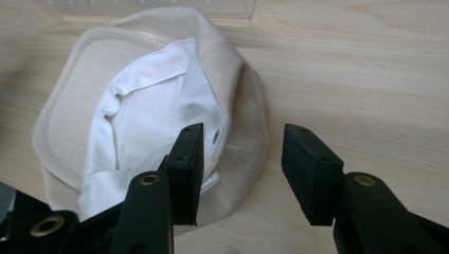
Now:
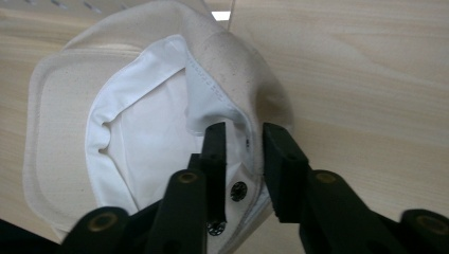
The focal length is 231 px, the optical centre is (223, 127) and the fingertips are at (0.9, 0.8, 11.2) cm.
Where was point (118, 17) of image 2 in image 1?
[155, 12]
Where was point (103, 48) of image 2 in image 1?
[138, 33]
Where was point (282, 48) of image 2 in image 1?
[302, 22]
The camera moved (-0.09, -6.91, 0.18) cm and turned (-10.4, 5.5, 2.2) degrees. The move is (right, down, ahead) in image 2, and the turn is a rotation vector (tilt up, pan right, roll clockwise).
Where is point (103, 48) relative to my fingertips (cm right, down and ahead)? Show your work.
In image 1: (138, 33)
Lens distortion: small
With the camera's turn undone = (138, 33) rotated by (10.4, -5.5, -2.2) degrees = (97, -22)
Shift in y = -22 − 48 = -70 px
Pixels from centre = -22 − 127 = -149 px
Depth = (focal length × move down − pixels from centre × move ahead) ÷ shift = (231 × (-6.91) − (-149) × 0.18) ÷ (-70) = (-1596.21 − (-26.82)) ÷ (-70) = -1569.39 ÷ (-70) = 22.4 cm
Right of the camera ≈ -11.8 cm
Down from the camera ≈ -7.8 cm
From the fingertips = (right, down, depth) − fingertips = (-11.8, -7.8, 22.4) − (0.9, 0.8, 11.2) = (-12.7, -8.6, 11.2) cm
Is that point where the fingertips would close? no
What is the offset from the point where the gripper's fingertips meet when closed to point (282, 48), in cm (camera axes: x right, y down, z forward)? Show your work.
In image 1: (302, 22)
Lens distortion: small
With the camera's turn undone = (302, 22) rotated by (10.4, -5.5, -2.2) degrees = (280, -33)
Shift in y = -33 − 48 = -81 px
Pixels from centre = -33 − 127 = -160 px
Depth = (focal length × move down − pixels from centre × move ahead) ÷ shift = (231 × (-6.91) − (-160) × 0.18) ÷ (-81) = (-1596.21 − (-28.8)) ÷ (-81) = -1567.41 ÷ (-81) = 19.4 cm
Right of the camera = (x − centre x) × depth ÷ focal length = (282 − 223) × 19.4 ÷ 231 = 5.0 cm
Down from the camera = (y − centre y) × depth ÷ focal length = (48 − 127) × 19.4 ÷ 231 = -6.6 cm
From the fingertips = (right, down, depth) − fingertips = (5.0, -6.6, 19.4) − (0.9, 0.8, 11.2) = (4.1, -7.4, 8.2) cm
Is that point where the fingertips would close? no
